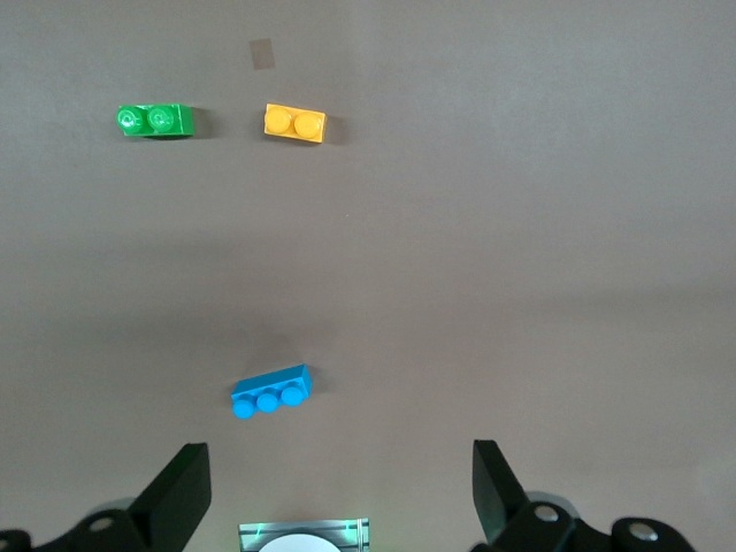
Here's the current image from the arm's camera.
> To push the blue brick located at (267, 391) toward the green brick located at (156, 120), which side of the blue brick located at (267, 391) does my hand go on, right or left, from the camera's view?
Right
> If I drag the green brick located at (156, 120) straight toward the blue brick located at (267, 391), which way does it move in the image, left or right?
Right
